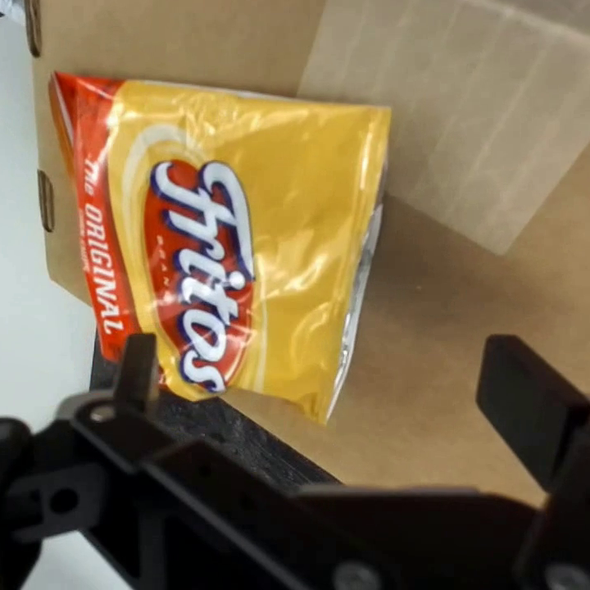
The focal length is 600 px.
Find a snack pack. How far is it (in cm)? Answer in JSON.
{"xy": [228, 179], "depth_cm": 18.5}
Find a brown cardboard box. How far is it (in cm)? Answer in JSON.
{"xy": [555, 236], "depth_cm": 16.0}
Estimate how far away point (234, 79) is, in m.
0.20
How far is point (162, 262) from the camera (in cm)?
21.1
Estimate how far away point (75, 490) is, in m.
0.11
